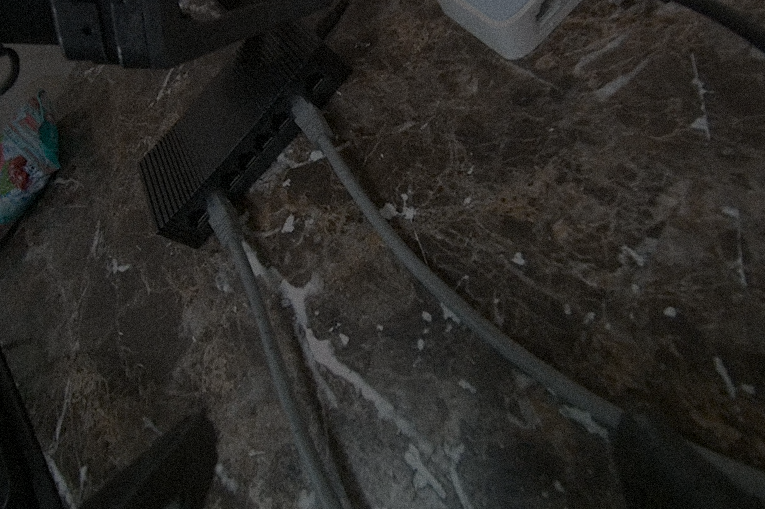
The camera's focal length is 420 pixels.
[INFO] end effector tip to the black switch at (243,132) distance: 190 mm
